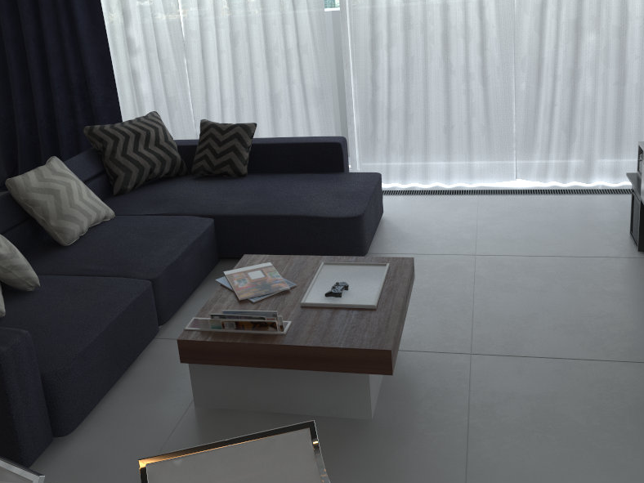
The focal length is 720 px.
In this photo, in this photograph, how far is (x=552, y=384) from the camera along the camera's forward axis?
288 cm

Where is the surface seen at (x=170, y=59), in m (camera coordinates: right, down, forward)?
(-1.17, -1.40, 5.43)

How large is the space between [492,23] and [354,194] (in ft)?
5.28

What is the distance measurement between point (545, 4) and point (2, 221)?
3533 mm

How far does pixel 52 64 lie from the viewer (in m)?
5.51

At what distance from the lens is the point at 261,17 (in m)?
5.10

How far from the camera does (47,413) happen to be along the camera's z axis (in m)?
2.67

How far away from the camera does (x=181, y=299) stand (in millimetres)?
3657

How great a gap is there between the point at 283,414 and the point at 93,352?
0.78 meters

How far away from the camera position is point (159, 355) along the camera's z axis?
10.8 feet

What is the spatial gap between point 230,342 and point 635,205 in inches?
98.6

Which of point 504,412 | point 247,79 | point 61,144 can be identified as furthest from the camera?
point 61,144

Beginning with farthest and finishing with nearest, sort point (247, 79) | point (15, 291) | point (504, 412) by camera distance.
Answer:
point (247, 79)
point (15, 291)
point (504, 412)

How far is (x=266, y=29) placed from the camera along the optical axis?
5.11 meters

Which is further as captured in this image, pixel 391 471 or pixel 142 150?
pixel 142 150

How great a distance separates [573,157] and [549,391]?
2590mm

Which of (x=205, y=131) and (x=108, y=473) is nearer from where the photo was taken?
(x=108, y=473)

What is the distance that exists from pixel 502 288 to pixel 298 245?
3.72 ft

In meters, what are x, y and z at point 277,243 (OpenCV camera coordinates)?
(-0.25, 0.01, 4.12)

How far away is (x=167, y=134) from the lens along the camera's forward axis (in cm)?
483

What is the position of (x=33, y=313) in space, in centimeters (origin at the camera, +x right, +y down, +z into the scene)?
(-121, 30, 305)

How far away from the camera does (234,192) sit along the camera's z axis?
4380 millimetres

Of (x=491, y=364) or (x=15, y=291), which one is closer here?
(x=491, y=364)
